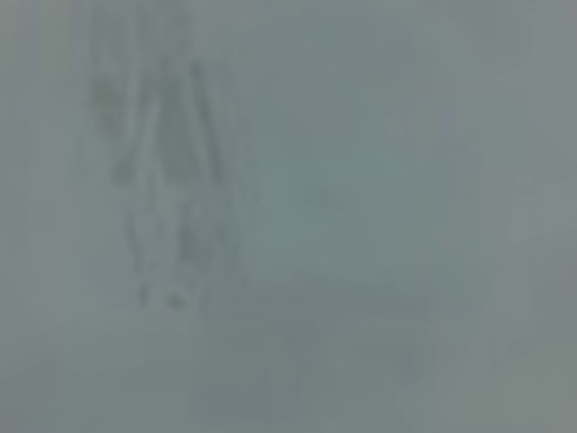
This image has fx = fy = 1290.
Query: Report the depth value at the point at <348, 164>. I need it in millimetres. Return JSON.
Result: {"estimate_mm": 486}
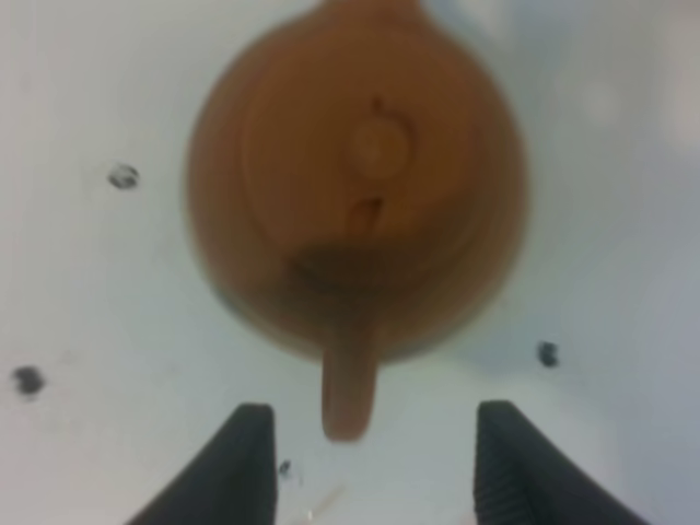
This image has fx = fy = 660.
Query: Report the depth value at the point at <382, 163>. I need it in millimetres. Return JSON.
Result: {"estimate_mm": 216}
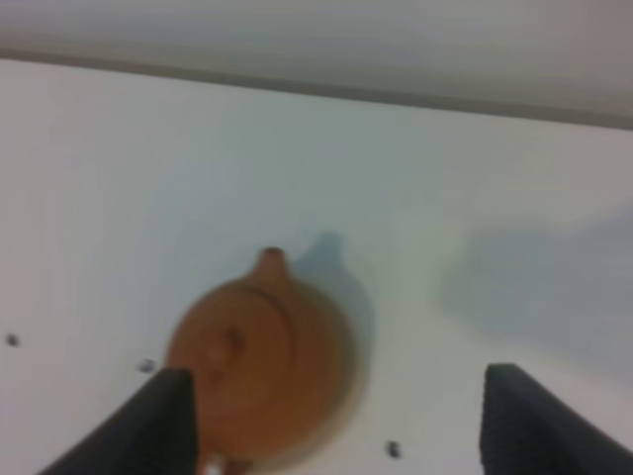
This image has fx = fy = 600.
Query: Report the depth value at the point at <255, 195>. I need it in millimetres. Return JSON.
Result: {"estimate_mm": 374}
